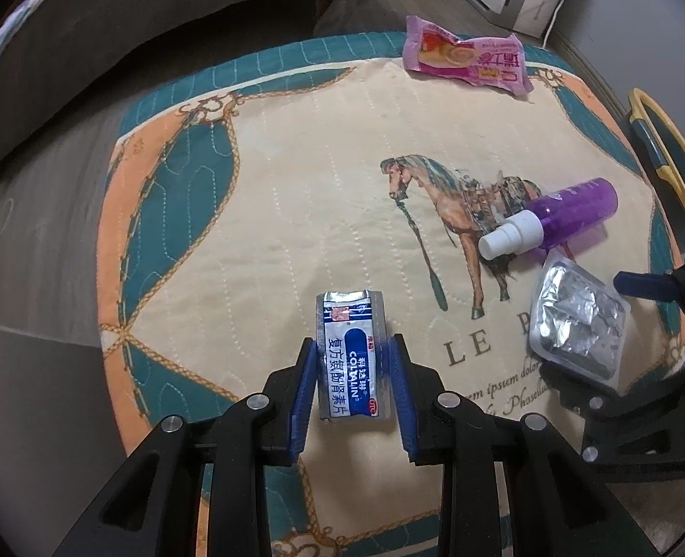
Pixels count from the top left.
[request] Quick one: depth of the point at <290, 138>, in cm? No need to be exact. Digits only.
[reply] 17
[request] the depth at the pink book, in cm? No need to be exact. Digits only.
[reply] Not in this picture.
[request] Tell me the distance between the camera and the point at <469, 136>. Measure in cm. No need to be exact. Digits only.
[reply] 18
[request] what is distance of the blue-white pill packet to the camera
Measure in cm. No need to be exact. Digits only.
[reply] 11
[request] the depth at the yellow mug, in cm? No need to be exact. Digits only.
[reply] No yellow mug in this image.
